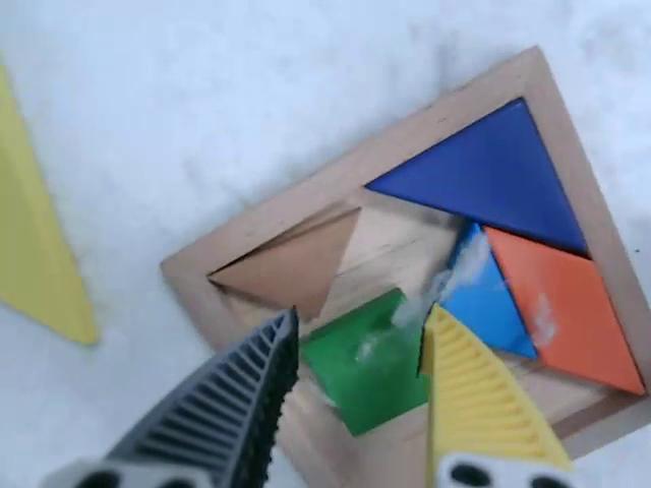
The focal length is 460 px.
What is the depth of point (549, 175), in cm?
12.7
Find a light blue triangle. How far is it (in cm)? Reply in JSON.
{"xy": [483, 299], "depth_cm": 13.5}
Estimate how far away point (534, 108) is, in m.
0.12
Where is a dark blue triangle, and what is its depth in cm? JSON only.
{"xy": [488, 173], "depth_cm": 12.7}
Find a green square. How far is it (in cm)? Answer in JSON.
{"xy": [361, 367], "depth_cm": 13.8}
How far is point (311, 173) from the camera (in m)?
0.13
